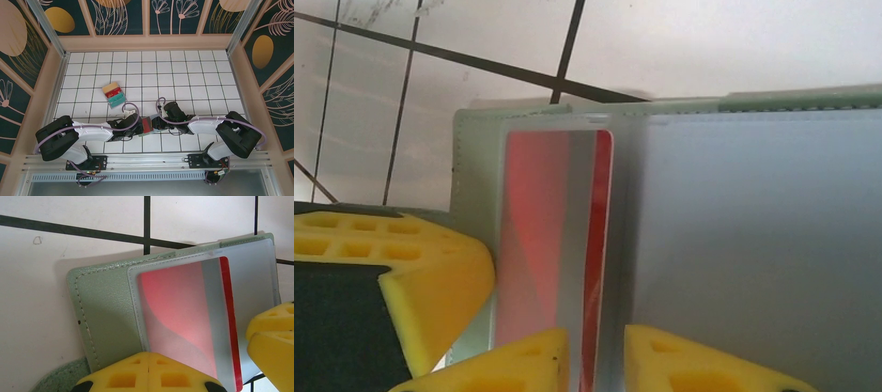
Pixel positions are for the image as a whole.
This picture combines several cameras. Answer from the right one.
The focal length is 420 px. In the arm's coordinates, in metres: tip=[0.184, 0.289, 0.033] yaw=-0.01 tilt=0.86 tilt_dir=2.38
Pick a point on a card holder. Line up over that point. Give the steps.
Card holder: pixel (473, 177)
Where the gripper would land: (652, 328)
Error right in the image ≈ -0.068 m
Error up in the image ≈ 0.045 m
Image right, in the arm's axes = (cos(yaw), sin(yaw)) = (cos(-0.01), sin(-0.01)) = (1.000, -0.010)
Image up, in the arm's axes = (-sin(yaw), cos(yaw)) = (0.010, 1.000)
Move = error right × image right + error up × image up = -0.068 × (1.000, -0.010) + 0.045 × (0.010, 1.000) = (-0.068, 0.046) m
Target = tip + move = (0.184, 0.289) + (-0.068, 0.046) = (0.116, 0.335) m
Distance to move = √((-0.068)² + 0.046²) = 0.082 m
Lined up to begin with (within 0.02 m)? 0.082 ≥ 0.02, so no
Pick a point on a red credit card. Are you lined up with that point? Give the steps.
Red credit card: pixel (533, 241)
Where the gripper would land: (652, 328)
Error right in the image ≈ -0.031 m
Error up in the image ≈ 0.023 m
Image right, in the arm's axes = (cos(yaw), sin(yaw)) = (cos(-0.01), sin(-0.01)) = (1.000, -0.010)
Image up, in the arm's axes = (-sin(yaw), cos(yaw)) = (0.010, 1.000)
Move = error right × image right + error up × image up = -0.031 × (1.000, -0.010) + 0.023 × (0.010, 1.000) = (-0.031, 0.023) m
Target = tip + move = (0.184, 0.289) + (-0.031, 0.023) = (0.153, 0.312) m
Distance to move = √((-0.031)² + 0.023²) = 0.039 m
Lined up (within 0.02 m)? 0.039 ≥ 0.02, so no
